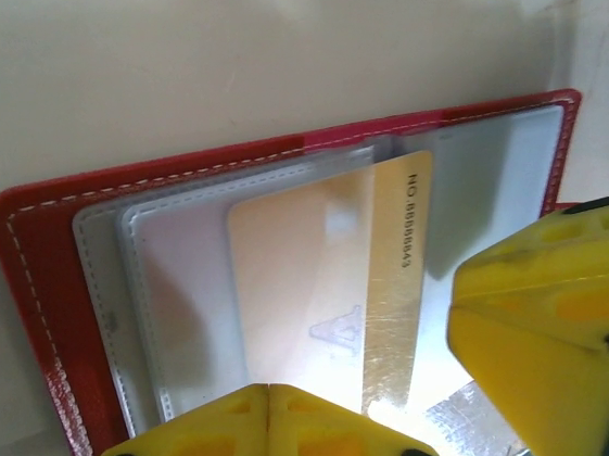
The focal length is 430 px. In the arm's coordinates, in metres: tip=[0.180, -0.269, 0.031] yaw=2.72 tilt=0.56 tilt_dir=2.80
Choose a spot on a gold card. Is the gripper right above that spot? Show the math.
Gold card: at (317, 291)
Where the gripper would land: (252, 387)
Gap right in the image ≈ 0.017 m
Gap up in the image ≈ 0.021 m
Image right, in the arm's axes = (cos(yaw), sin(yaw)) = (cos(2.72), sin(2.72)) = (-0.912, 0.409)
Image up, in the arm's axes = (-sin(yaw), cos(yaw)) = (-0.409, -0.912)
Move = gap right · image right + gap up · image up = 0.017 · (-0.912, 0.409) + 0.021 · (-0.409, -0.912) = (-0.024, -0.012) m
Target = tip + move = (0.180, -0.269) + (-0.024, -0.012) = (0.156, -0.281) m
Length of the move = √((-0.024)² + (-0.012)²) = 0.027 m
Lined up (within 0.02 m)? 0.027 ≥ 0.02, so no
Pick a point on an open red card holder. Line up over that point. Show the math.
Open red card holder: at (34, 281)
Where the gripper would land: (252, 387)
Gap right in the image ≈ -0.038 m
Gap up in the image ≈ 0.037 m
Image right, in the arm's axes = (cos(yaw), sin(yaw)) = (cos(2.72), sin(2.72)) = (-0.912, 0.409)
Image up, in the arm's axes = (-sin(yaw), cos(yaw)) = (-0.409, -0.912)
Move = gap right · image right + gap up · image up = -0.038 · (-0.912, 0.409) + 0.037 · (-0.409, -0.912) = (0.020, -0.049) m
Target = tip + move = (0.180, -0.269) + (0.020, -0.049) = (0.200, -0.318) m
Length of the move = √(0.020² + (-0.049)²) = 0.053 m
Lined up before moving (within 0.02 m)? 0.053 ≥ 0.02, so no
